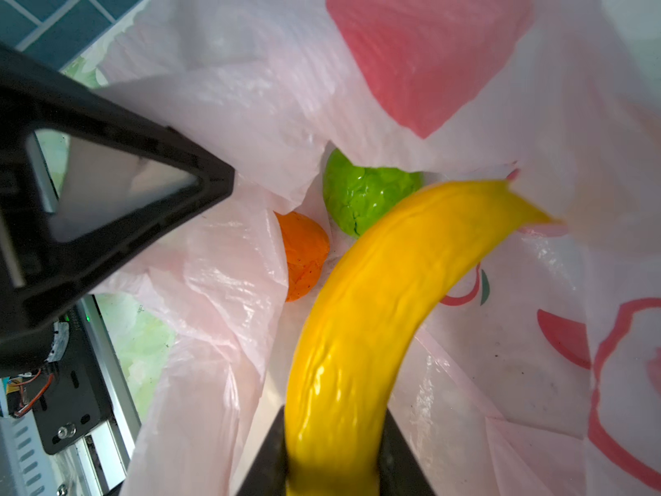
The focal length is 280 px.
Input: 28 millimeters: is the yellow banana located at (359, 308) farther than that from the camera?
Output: yes
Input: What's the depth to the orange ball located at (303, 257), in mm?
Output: Around 186 millimeters.
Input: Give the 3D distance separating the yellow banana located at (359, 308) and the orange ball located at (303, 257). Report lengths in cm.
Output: Around 12 centimeters, point to point.
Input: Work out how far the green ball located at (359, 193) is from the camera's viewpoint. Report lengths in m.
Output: Roughly 0.17 meters from the viewpoint.
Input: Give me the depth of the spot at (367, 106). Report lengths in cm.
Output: Close to 8 centimeters.
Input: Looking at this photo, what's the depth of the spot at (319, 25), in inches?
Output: Depth: 3 inches.
